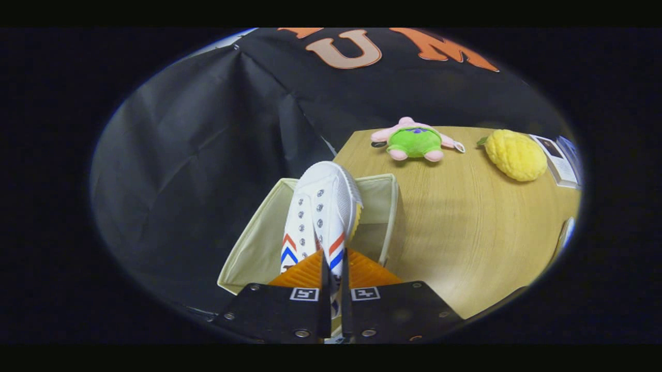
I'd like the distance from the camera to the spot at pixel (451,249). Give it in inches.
Around 8.4 inches
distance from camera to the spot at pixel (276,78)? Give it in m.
Around 0.588 metres
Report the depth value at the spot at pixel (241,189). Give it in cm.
Around 64.6 centimetres
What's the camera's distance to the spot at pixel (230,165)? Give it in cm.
Around 58.0 centimetres
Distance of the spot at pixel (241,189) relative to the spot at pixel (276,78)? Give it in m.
Around 0.620 metres
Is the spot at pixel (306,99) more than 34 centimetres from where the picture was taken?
Yes
